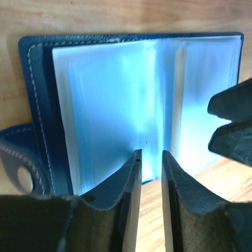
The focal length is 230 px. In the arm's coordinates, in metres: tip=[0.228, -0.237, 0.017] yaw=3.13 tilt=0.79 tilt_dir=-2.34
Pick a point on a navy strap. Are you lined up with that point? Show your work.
Navy strap: pixel (13, 157)
Where the gripper would land if lowered straight down: (147, 152)
Error right in the image ≈ -0.075 m
Error up in the image ≈ 0.021 m (as if seen from straight overhead; perspective puts the point's pixel below the landing spot)
Image right, in the arm's axes = (cos(yaw), sin(yaw)) = (cos(3.13), sin(3.13)) = (-1.000, 0.012)
Image up, in the arm's axes = (-sin(yaw), cos(yaw)) = (-0.012, -1.000)
Move = error right · image right + error up · image up = -0.075 · (-1.000, 0.012) + 0.021 · (-0.012, -1.000) = (0.075, -0.022) m
Target = tip + move = (0.228, -0.237) + (0.075, -0.022) = (0.303, -0.259) m
Distance to move = √(0.075² + (-0.022)²) = 0.078 m
Lined up (within 0.02 m)? 0.078 ≥ 0.02, so no
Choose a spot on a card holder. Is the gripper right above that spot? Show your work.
Card holder: pixel (39, 105)
Where the gripper would land if lowered straight down: (147, 152)
Error right in the image ≈ -0.061 m
Error up in the image ≈ 0.041 m
Image right, in the arm's axes = (cos(yaw), sin(yaw)) = (cos(3.13), sin(3.13)) = (-1.000, 0.012)
Image up, in the arm's axes = (-sin(yaw), cos(yaw)) = (-0.012, -1.000)
Move = error right · image right + error up · image up = -0.061 · (-1.000, 0.012) + 0.041 · (-0.012, -1.000) = (0.061, -0.042) m
Target = tip + move = (0.228, -0.237) + (0.061, -0.042) = (0.289, -0.279) m
Distance to move = √(0.061² + (-0.042)²) = 0.074 m
Lined up (within 0.02 m)? 0.074 ≥ 0.02, so no
